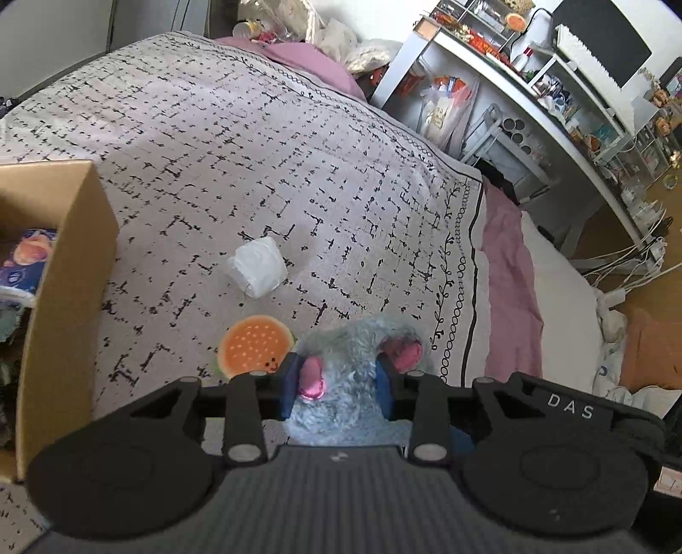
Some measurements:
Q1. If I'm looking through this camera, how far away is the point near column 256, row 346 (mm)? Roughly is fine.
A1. 205 millimetres.

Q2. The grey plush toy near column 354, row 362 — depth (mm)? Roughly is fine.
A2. 135 millimetres.

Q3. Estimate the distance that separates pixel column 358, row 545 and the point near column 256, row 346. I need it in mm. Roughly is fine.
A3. 178 millimetres.

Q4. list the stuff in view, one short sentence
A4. There's a fluffy plush toy, a round orange item with pale specks, a crumpled white item, a cardboard box, a patterned bed cover, a cluttered desk, some plastic bags and a black gripper.

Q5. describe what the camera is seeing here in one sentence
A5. A black gripper is over a fluffy grey-blue plush toy on a bed with a patterned cover, with an open cardboard box on the left and a cluttered desk at the top right.

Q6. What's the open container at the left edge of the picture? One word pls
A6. Box

